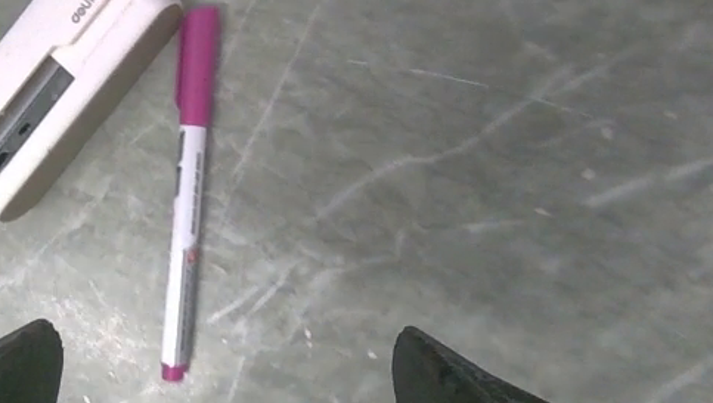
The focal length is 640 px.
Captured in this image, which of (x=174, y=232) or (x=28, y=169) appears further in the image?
(x=174, y=232)

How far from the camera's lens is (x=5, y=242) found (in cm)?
23.9

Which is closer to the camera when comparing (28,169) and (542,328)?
(28,169)

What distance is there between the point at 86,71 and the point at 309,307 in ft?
0.394

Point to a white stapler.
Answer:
(55, 77)

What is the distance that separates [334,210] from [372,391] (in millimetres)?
75

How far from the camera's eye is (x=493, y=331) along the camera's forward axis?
256 mm

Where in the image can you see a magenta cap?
(198, 70)

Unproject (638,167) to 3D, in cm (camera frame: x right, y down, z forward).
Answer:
(10.1, -1.1, 25.5)

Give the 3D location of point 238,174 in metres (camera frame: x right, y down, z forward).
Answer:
(-0.046, -0.010, 0.244)

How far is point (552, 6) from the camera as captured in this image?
0.813ft

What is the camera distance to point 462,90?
0.248 metres

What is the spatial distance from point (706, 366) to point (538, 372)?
0.063 m

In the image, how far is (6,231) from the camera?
239 millimetres

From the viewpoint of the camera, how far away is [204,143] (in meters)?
0.235

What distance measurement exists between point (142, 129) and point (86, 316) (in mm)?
80

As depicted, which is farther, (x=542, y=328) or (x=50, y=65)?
(x=542, y=328)

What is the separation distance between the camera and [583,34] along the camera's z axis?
0.818ft

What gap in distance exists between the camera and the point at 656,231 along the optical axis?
0.257 meters
